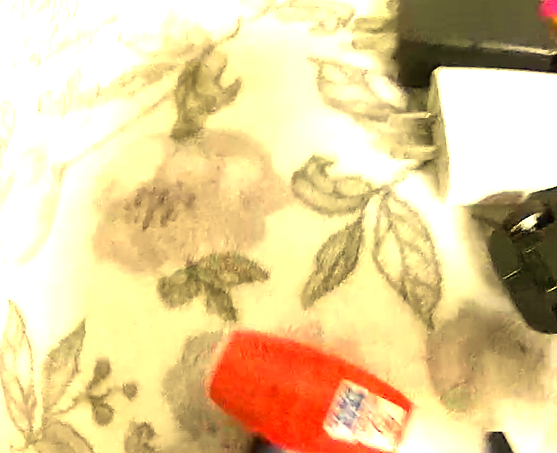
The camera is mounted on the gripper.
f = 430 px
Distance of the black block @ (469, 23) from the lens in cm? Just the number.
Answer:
12.4
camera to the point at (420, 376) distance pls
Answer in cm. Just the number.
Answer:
11.4
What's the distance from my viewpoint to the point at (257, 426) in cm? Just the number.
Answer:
10.2
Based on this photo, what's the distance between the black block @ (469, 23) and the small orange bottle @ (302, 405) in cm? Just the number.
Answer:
12.9
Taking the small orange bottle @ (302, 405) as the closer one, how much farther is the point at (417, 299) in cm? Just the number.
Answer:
2.4
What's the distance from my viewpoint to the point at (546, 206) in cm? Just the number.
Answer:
10.2
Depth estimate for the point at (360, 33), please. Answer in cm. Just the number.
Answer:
16.5
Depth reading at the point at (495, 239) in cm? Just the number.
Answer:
10.7
